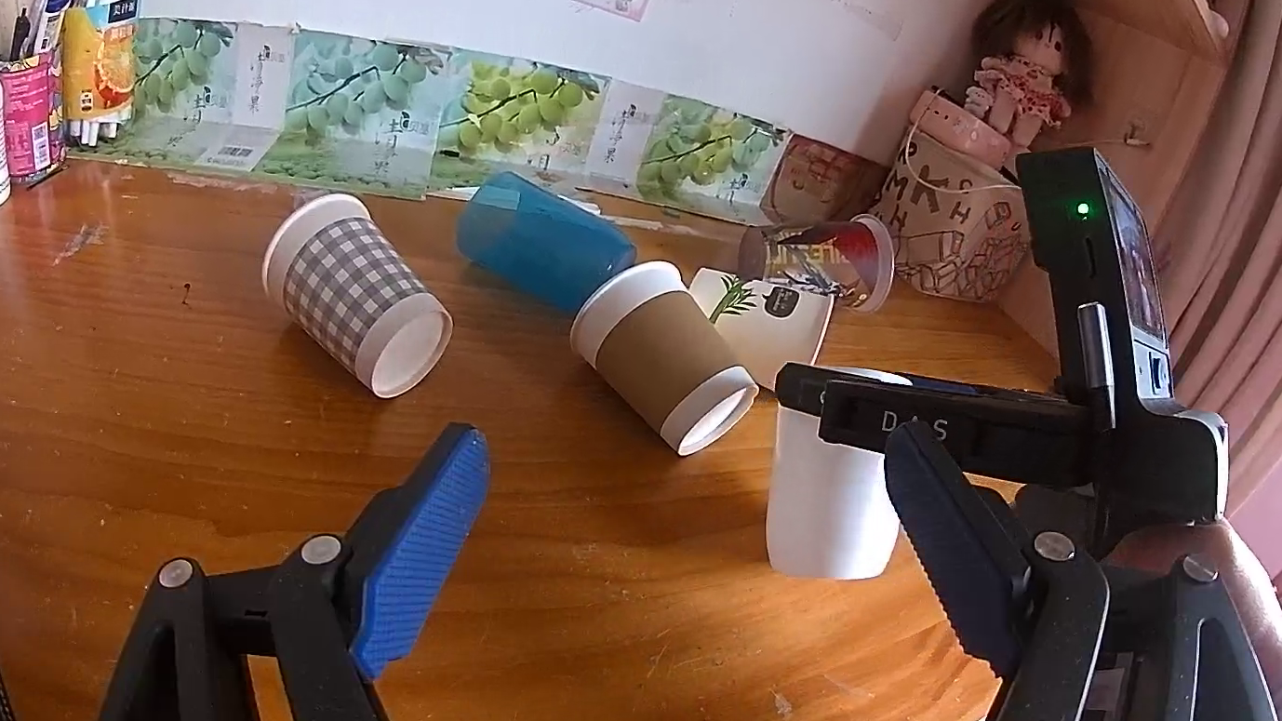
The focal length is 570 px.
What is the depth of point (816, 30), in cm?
56.3
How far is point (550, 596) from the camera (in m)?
0.191
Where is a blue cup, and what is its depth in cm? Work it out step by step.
Location: (557, 252)
Endpoints: (521, 289), (566, 201)
Size in pixels = sqrt((566 - 521)^2 + (289 - 201)^2) = 99 px
Actual size: about 6.2 cm
Distance = focal length * actual size / size in pixels = 570 * 6.2 / 99 = 35.7 cm
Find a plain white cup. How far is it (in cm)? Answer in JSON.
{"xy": [831, 516], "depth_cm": 20.2}
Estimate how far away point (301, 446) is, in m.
0.198
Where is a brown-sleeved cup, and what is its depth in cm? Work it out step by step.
Location: (640, 327)
Endpoints: (622, 396), (707, 319)
Size in pixels = sqrt((707 - 622)^2 + (396 - 319)^2) = 115 px
Actual size: about 5.8 cm
Distance = focal length * actual size / size in pixels = 570 * 5.8 / 115 = 28.7 cm
